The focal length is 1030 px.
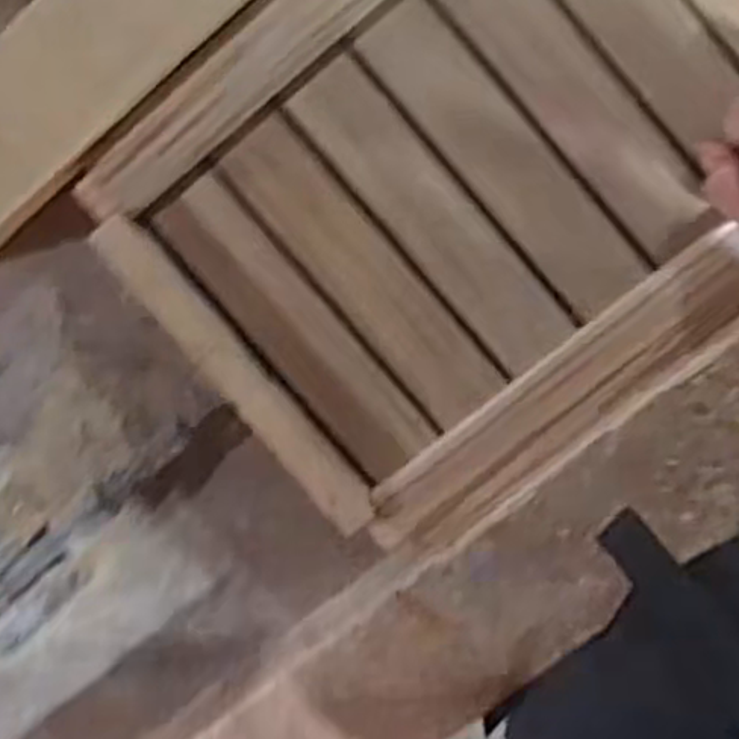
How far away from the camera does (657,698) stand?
0.459 meters

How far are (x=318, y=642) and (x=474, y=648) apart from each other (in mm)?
92

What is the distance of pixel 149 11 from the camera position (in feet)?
1.769

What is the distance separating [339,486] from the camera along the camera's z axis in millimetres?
620

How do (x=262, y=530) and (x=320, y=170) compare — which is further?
(x=262, y=530)

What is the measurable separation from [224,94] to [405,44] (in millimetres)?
105

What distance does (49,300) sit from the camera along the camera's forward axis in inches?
24.94

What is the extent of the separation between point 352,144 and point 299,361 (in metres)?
0.132

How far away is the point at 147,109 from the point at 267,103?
0.068 meters

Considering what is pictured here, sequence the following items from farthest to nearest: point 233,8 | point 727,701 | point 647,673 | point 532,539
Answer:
point 532,539, point 233,8, point 647,673, point 727,701

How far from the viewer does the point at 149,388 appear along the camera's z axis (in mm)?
650

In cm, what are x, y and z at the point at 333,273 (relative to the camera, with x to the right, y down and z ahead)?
(-2.1, -5.7, 59.9)

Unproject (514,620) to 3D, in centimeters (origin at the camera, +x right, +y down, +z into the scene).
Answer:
(8.2, 14.2, 62.4)

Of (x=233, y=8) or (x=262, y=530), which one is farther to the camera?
(x=262, y=530)

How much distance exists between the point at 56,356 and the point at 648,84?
0.389 m

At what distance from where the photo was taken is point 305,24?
0.551m

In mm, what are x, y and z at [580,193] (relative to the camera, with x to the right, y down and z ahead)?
(119, -101, 585)

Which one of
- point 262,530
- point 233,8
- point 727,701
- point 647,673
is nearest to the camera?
point 727,701

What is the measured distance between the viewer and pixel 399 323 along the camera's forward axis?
0.605 meters

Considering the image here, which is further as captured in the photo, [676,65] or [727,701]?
[676,65]

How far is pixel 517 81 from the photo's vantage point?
0.565 m

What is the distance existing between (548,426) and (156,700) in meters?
0.320

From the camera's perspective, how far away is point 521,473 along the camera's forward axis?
61.6cm
